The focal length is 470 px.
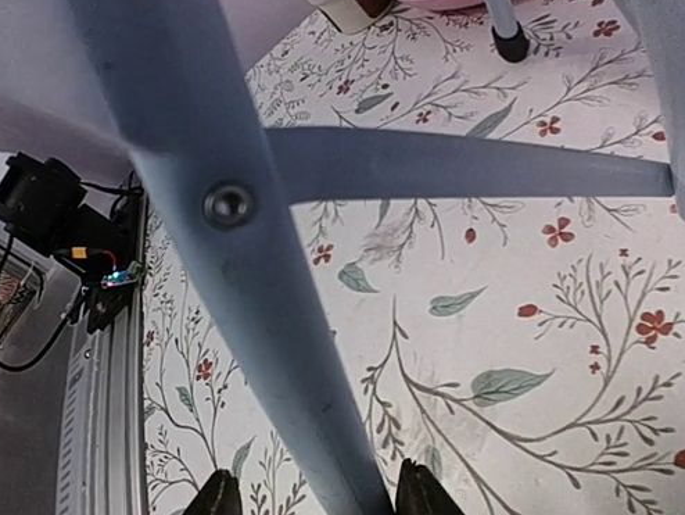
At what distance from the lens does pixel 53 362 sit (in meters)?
0.460

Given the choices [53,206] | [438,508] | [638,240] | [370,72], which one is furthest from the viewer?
[53,206]

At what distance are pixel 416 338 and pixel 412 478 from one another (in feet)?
0.370

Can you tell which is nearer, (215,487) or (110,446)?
(215,487)

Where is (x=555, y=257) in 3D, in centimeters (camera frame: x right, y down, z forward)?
(8.5, 0.0, 17.6)

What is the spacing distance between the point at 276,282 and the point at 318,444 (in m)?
0.030

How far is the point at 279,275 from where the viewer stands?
56 millimetres

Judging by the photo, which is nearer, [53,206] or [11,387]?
[53,206]

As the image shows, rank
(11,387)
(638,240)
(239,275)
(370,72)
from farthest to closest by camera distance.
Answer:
(11,387), (370,72), (638,240), (239,275)

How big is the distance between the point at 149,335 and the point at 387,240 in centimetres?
21.7

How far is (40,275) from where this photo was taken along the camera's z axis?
67.3 cm

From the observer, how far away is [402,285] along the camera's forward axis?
21.9 cm

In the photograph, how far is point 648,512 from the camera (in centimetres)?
10.8

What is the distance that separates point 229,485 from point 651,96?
22.5 centimetres

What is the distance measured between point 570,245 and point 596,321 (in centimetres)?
3.5

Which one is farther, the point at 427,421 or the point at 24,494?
the point at 24,494

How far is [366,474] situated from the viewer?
3.09 inches

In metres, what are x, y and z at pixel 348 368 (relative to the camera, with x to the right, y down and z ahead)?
(0.003, 0.051, 0.213)

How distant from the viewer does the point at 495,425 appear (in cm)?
15.6

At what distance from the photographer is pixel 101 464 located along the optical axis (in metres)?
0.294

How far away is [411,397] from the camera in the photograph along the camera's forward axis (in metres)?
0.184

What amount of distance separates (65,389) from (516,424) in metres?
0.425

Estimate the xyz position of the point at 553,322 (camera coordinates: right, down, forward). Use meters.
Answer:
(0.079, 0.024, 0.163)
